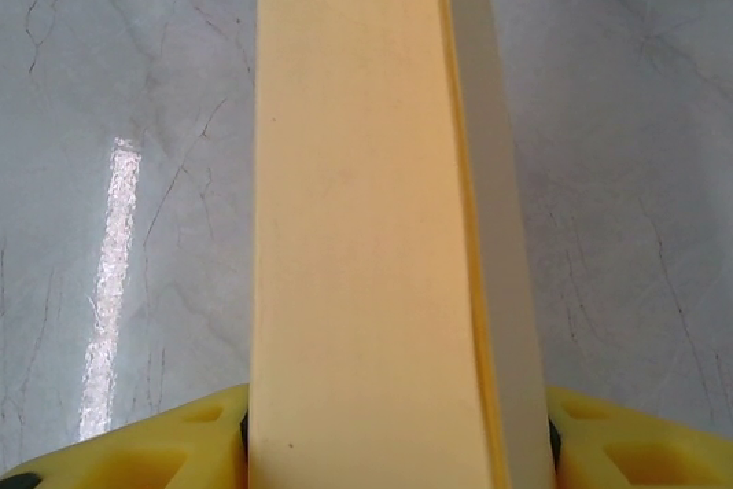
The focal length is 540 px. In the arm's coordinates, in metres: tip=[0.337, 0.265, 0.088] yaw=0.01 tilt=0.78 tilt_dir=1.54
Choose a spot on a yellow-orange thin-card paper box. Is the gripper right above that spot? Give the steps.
Yellow-orange thin-card paper box: pixel (400, 418)
Spot straight below the gripper: (394, 416)
Gap right in the image ≈ -0.001 m
Gap up in the image ≈ 0.001 m
Image right, in the arm's axes = (cos(yaw), sin(yaw)) = (cos(0.01), sin(0.01)) = (1.000, 0.010)
Image up, in the arm's axes = (-sin(yaw), cos(yaw)) = (-0.010, 1.000)
Move = gap right × image right + gap up × image up = -0.001 × (1.000, 0.010) + 0.001 × (-0.010, 1.000) = (-0.001, 0.001) m
Goal = tip + move = (0.337, 0.265) + (-0.001, 0.001) = (0.336, 0.266) m
Length of the move = √((-0.001)² + 0.001²) = 0.001 m
Lined up (within 0.02 m)? 0.001 < 0.02, so yes
